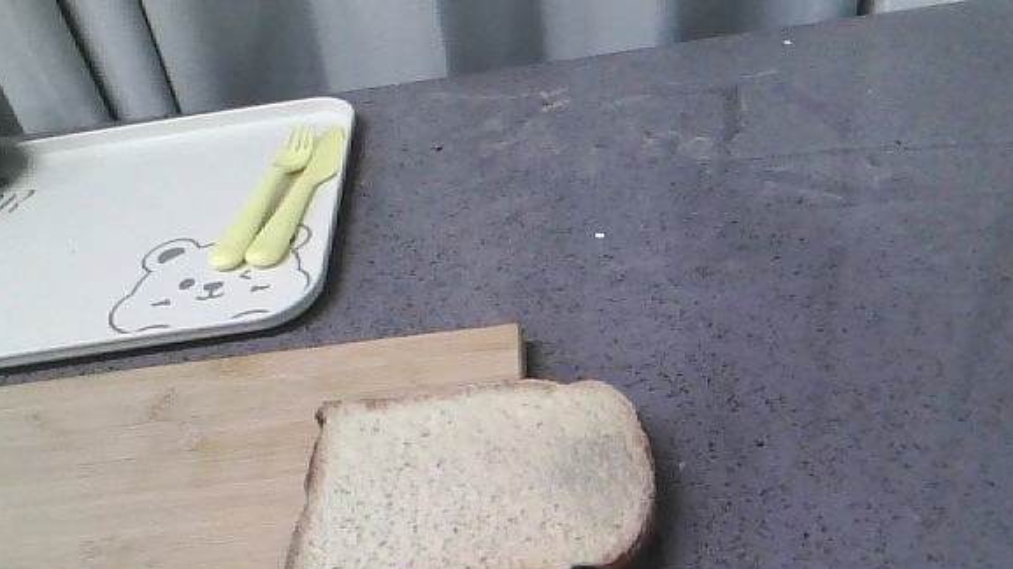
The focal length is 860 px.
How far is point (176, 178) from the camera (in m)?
0.608
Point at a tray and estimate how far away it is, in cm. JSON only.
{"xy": [113, 215], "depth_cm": 58.3}
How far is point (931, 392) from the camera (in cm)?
38.1
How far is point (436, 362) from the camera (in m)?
0.413
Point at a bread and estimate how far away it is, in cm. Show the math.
Location: (453, 492)
Opposite edges: (298, 528), (654, 486)
Size in pixels = √((654 - 298)² + (528 - 486)²) = 358 px
Actual size ≈ 13.5 cm
Distance from the camera = focal length · actual size / size in pixels = 860 · 13.5 / 358 = 32.4 cm
